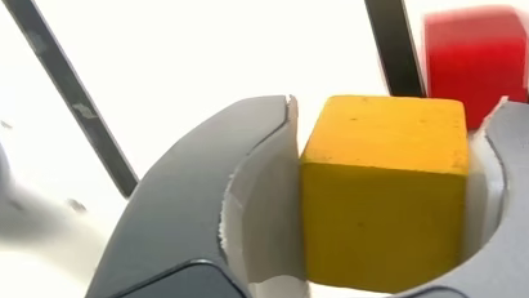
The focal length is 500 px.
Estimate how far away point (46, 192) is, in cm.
35.1
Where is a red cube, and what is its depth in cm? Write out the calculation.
Pixel: (476, 48)
Opposite edges: (425, 68), (527, 68)
Span in pixels = 527 - 425 = 102 px
Real span: about 4.0 cm
Distance = focal length * real span / span in pixels = 500 * 4.0 / 102 = 19.6 cm
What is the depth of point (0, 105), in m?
0.32
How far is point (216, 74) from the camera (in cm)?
27.6
